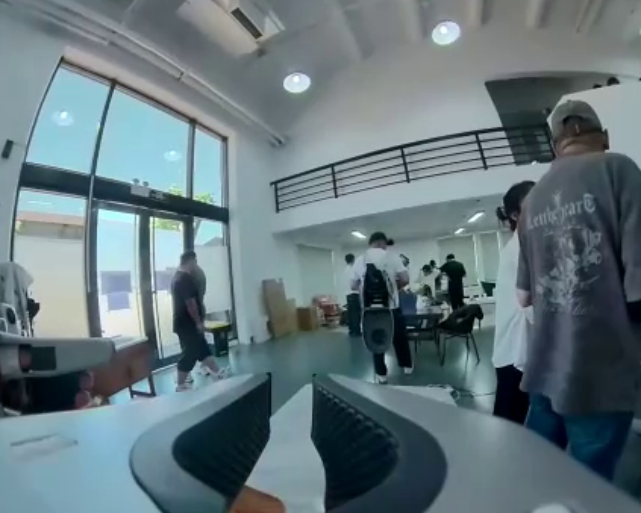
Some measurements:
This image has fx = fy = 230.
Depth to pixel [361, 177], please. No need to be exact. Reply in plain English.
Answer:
Seen from the camera, pixel [361, 177] lies at a depth of 4.6 meters.
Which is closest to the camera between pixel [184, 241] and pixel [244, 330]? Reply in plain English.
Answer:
For pixel [184, 241] versus pixel [244, 330], closer to the camera is pixel [184, 241].
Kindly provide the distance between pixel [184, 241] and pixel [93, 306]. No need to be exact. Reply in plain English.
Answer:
As the crow flies, pixel [184, 241] to pixel [93, 306] is 1.8 meters.
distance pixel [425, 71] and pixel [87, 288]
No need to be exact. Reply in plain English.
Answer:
The vector from pixel [425, 71] to pixel [87, 288] has a length of 7.0 meters.
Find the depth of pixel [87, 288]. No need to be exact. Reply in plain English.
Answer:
The depth of pixel [87, 288] is 2.0 meters.
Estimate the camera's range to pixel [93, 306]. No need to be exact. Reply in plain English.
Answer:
Pixel [93, 306] is at a depth of 2.0 meters.
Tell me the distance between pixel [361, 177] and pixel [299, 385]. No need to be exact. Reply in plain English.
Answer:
Pixel [361, 177] and pixel [299, 385] sit about 4.0 meters from each other.
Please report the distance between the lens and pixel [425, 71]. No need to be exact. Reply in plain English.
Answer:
Looking through the camera, pixel [425, 71] is about 4.0 meters away.
